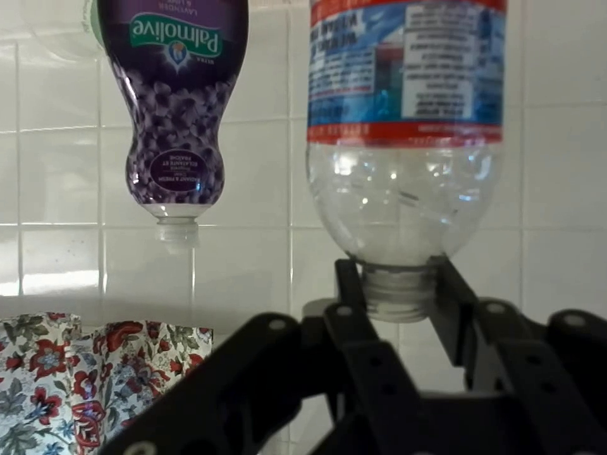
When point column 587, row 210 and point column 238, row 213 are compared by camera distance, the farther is point column 238, row 213.
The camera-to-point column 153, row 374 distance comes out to 466 millimetres.
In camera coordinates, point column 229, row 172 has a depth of 482 millimetres.
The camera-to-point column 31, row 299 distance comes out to 551 millimetres.
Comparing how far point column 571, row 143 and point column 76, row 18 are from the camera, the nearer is point column 571, row 143.
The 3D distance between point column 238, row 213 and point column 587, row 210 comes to 324 millimetres.
